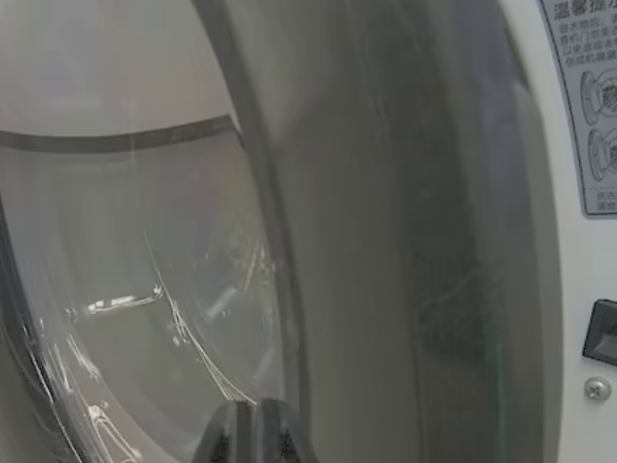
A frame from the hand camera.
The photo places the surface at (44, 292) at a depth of 39.0 cm.
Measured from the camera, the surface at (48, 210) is 38.2 cm away.
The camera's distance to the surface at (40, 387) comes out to 38.5 cm.
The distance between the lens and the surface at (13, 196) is 38.1 cm.
